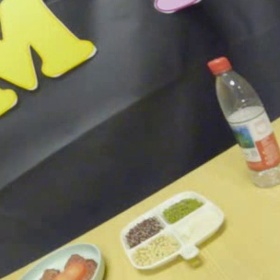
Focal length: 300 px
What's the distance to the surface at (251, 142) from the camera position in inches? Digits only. 17.1
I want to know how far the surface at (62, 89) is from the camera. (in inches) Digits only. 28.6
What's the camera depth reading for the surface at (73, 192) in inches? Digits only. 28.7
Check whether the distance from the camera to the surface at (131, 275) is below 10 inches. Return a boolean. false
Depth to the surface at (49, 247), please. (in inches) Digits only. 28.0
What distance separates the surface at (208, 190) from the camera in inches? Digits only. 22.4
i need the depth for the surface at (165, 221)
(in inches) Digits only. 19.5
